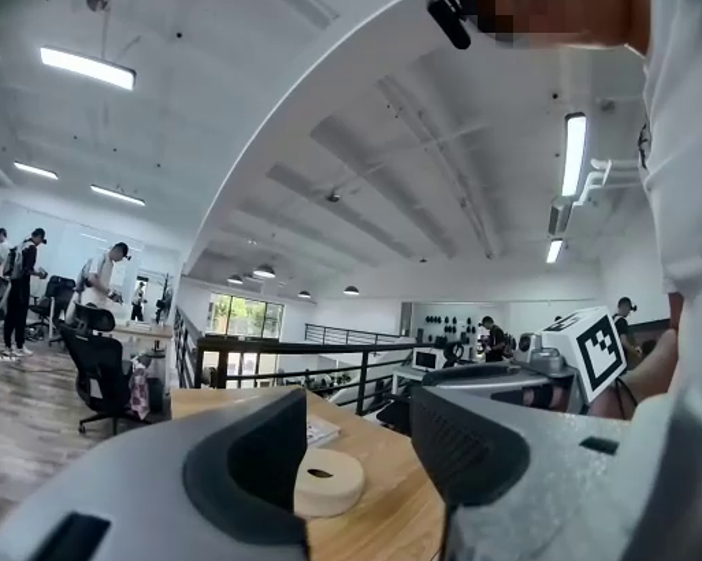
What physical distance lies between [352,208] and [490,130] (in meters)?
3.057

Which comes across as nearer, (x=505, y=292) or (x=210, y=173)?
(x=210, y=173)

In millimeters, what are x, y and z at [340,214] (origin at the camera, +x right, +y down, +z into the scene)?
(-242, -1458, 4440)

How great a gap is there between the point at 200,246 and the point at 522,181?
521.3 cm

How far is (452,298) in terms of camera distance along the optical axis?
552.4cm

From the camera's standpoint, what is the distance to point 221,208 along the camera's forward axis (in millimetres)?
1829

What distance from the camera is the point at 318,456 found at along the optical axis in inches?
17.25

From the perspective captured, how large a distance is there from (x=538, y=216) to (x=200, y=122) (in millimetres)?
5765

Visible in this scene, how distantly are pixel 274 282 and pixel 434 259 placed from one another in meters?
5.162

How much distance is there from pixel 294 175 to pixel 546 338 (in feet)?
13.357

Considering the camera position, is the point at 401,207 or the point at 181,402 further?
the point at 401,207

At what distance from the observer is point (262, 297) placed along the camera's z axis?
6.382 metres

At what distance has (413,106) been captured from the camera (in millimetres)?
1741

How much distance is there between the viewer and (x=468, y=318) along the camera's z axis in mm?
5258

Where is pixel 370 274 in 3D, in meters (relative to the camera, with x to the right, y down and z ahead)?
(0.657, -0.216, 7.077)

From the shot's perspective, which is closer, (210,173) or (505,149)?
(505,149)

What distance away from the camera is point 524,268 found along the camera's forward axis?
14.304 ft

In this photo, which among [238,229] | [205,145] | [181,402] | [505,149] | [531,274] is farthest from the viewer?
[238,229]

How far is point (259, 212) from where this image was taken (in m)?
4.622

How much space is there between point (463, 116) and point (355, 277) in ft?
19.418

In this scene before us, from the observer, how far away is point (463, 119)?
1.801 m

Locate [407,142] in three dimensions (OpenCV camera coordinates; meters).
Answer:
(0.736, -1.857, 2.458)

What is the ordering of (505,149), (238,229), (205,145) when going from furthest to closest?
(238,229)
(205,145)
(505,149)
